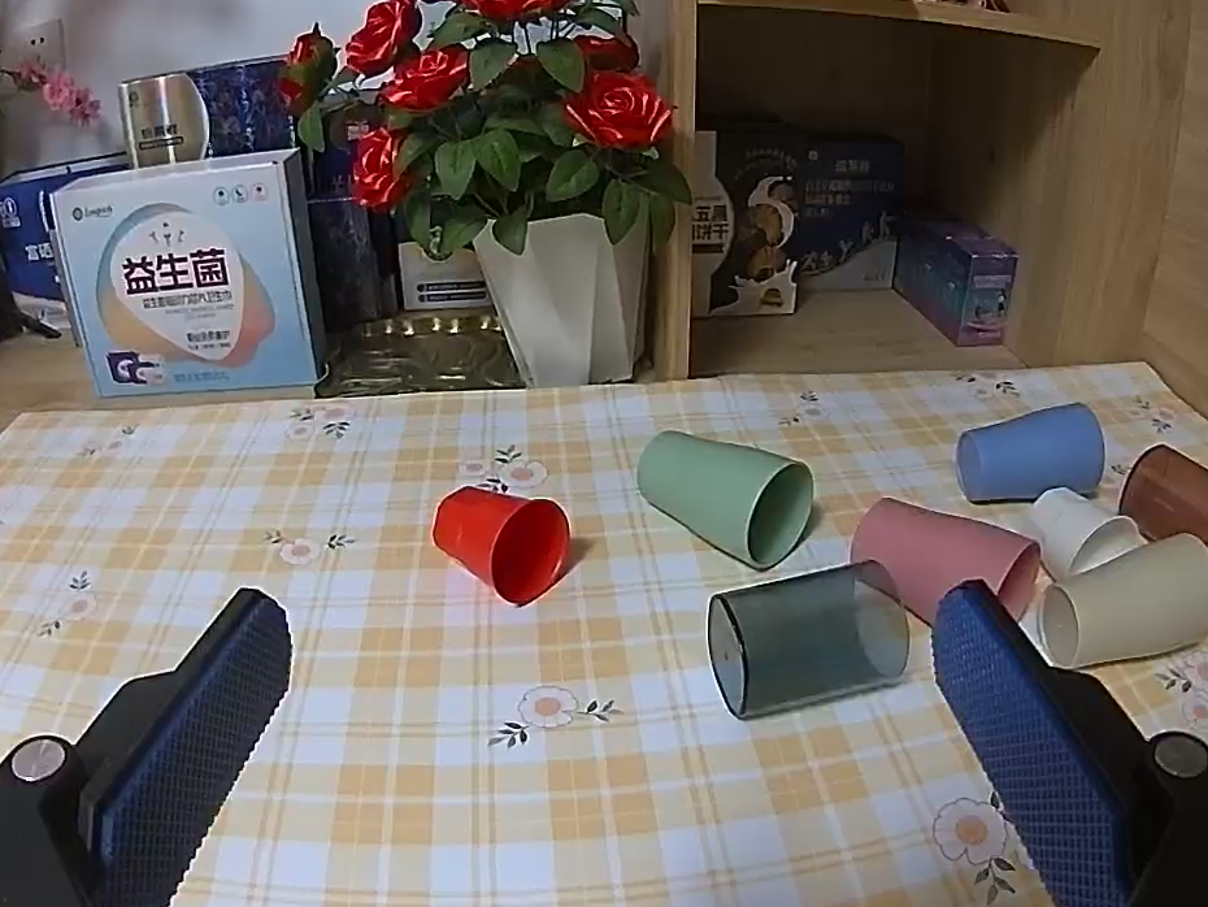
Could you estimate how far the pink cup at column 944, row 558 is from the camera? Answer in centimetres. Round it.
42 cm
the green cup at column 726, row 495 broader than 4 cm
yes
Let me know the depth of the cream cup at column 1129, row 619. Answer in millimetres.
371 mm
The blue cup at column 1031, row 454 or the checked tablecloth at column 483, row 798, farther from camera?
the blue cup
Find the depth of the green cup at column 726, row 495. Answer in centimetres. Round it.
49 cm
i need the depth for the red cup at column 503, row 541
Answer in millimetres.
484 mm
